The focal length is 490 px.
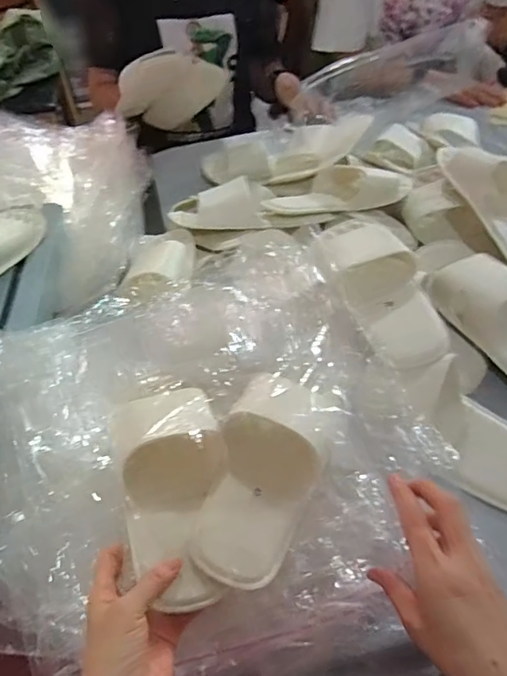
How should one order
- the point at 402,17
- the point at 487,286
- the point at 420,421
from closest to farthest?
the point at 420,421, the point at 487,286, the point at 402,17

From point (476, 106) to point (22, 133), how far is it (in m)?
0.827

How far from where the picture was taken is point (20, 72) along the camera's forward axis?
63.71 inches

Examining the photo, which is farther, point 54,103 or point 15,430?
point 54,103

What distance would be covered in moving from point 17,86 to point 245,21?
934 millimetres

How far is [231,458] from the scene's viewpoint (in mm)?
461

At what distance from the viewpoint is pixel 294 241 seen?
0.559 metres

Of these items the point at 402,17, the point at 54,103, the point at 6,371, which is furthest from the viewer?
the point at 54,103

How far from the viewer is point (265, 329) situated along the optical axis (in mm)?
550

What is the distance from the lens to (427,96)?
1.025 m

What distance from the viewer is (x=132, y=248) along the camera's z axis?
28.47 inches

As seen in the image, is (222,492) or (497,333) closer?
(222,492)

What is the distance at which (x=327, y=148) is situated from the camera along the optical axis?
81.9 cm

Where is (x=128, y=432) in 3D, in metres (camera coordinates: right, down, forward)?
(-0.132, 0.101, 0.484)

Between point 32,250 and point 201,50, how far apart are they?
592 millimetres

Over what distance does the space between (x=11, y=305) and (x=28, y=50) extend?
4.393 feet

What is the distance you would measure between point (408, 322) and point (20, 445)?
44.3 cm

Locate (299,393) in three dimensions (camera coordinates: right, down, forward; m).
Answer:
(0.041, 0.058, 0.468)

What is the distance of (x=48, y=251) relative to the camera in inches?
27.11

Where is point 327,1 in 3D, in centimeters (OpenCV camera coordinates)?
(14.0, -67.0, 110.3)

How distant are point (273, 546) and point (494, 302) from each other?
394 millimetres

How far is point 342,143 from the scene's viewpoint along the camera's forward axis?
0.846 m

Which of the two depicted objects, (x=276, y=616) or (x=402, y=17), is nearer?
(x=276, y=616)
